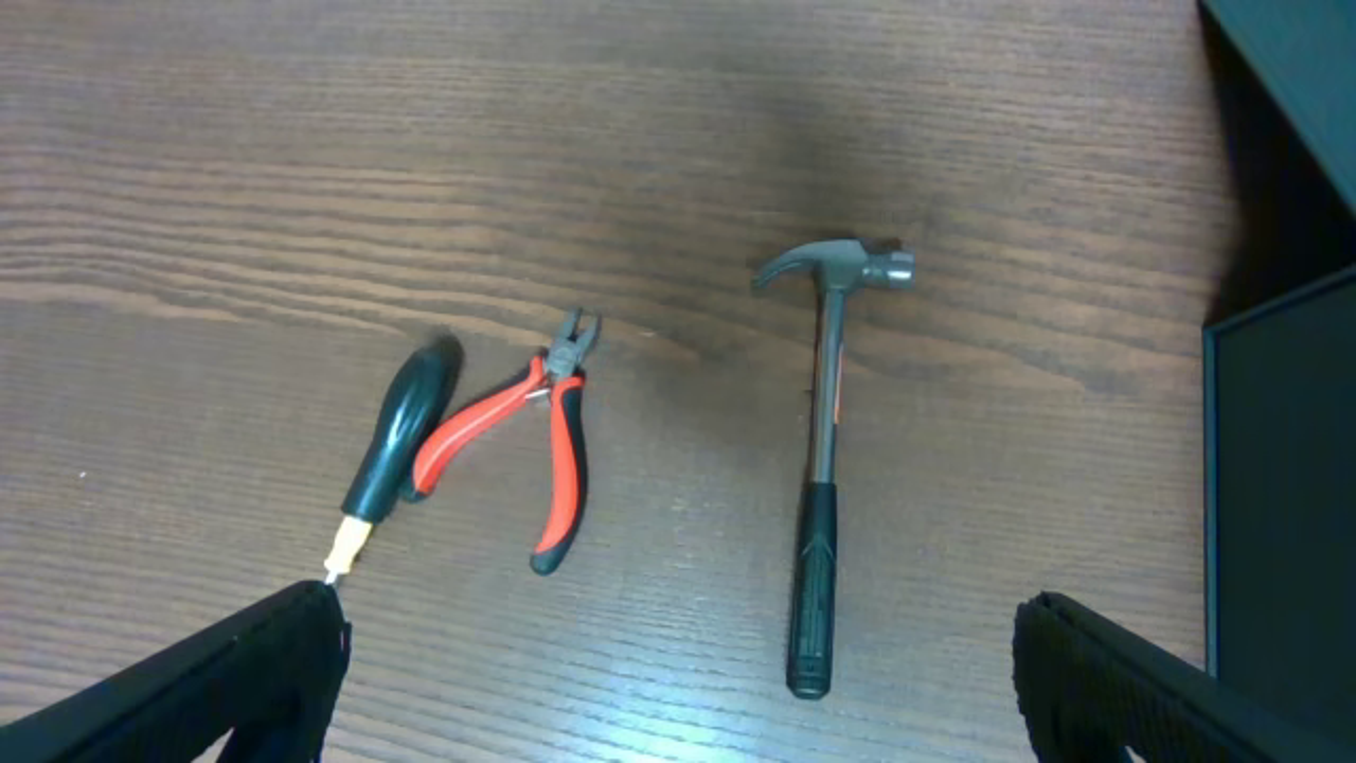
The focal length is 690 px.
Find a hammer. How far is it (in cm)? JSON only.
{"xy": [850, 268], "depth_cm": 28.9}
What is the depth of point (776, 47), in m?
0.325
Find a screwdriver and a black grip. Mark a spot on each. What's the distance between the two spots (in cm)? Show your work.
Screwdriver: at (426, 378), depth ≈ 28.9 cm
Black grip: at (816, 539), depth ≈ 27.1 cm
Difference across the image ≈ 17.2 cm
Depth difference = 28.9 − 27.1 = 1.8 cm
Distance = √(difference across the image² + depth difference²) = √(17.2² + 1.8²) = 17.3 cm
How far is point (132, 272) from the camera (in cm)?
33.2
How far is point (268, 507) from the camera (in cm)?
30.2
